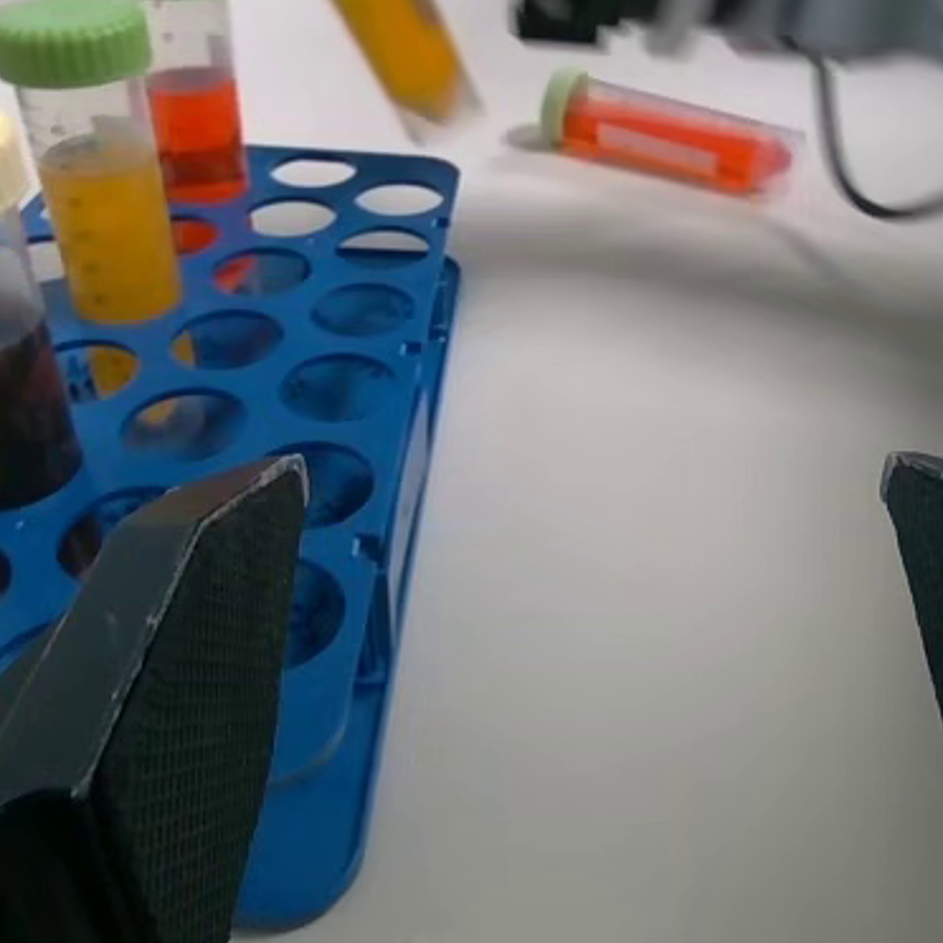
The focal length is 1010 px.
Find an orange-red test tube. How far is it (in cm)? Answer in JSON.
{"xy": [670, 138], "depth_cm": 42.8}
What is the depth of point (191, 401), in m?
0.25
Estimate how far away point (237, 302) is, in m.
0.27
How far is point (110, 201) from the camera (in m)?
0.25
